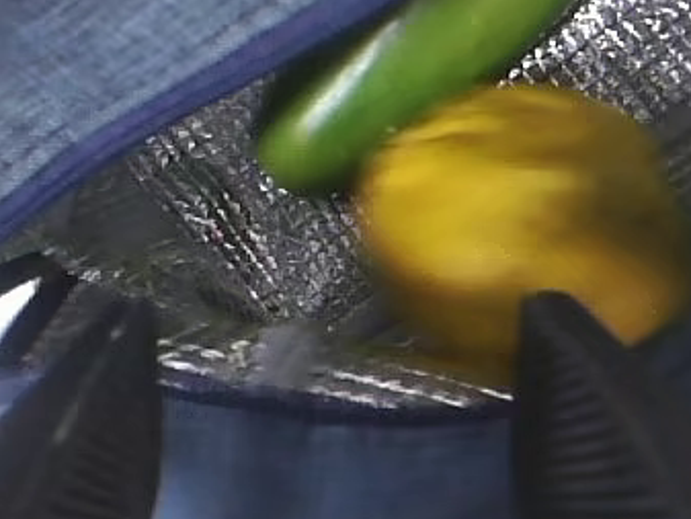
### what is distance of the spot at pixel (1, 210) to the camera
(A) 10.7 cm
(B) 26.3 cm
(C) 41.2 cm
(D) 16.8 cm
(D)

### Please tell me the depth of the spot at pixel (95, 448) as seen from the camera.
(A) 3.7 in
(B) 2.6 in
(A)

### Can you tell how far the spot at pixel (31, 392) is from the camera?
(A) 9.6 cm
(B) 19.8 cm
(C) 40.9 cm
(A)

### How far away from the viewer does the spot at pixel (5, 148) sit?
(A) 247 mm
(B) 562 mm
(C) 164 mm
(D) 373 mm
(C)

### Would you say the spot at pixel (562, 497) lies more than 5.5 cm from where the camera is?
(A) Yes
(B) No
(A)

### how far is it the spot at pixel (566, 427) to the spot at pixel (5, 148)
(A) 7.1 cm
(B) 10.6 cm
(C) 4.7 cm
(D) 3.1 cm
(B)

